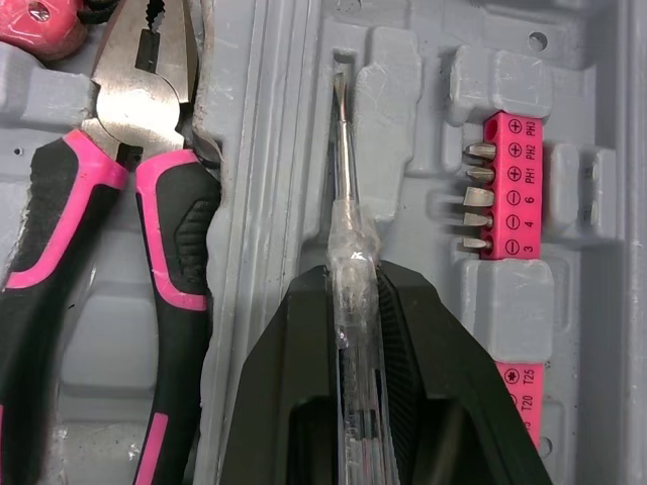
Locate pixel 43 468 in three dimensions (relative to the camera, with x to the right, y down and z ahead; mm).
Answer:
(-79, 65, 112)

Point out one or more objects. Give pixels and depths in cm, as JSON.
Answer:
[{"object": "tape measure", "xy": [36, 21], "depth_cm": 11.5}, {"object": "pliers", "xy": [153, 182], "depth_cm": 11.1}]

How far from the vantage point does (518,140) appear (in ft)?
0.413

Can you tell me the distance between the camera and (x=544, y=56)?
0.460 ft

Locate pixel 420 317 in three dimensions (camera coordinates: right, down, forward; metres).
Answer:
(0.018, 0.014, 0.073)

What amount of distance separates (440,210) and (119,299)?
10.2 centimetres

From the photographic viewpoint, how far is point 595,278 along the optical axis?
0.130 metres

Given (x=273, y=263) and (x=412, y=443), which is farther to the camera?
(x=273, y=263)

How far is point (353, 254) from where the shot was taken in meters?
0.095

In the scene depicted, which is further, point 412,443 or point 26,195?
point 26,195

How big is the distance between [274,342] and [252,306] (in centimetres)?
3.8

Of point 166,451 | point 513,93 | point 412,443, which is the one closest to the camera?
point 412,443

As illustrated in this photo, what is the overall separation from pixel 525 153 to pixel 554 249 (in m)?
0.034

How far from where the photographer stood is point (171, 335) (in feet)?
0.362

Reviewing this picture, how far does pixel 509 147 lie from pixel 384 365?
3.28 inches

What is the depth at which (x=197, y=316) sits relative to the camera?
0.112 meters

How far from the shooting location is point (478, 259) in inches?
5.00

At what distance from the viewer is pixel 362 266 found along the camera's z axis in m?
0.094
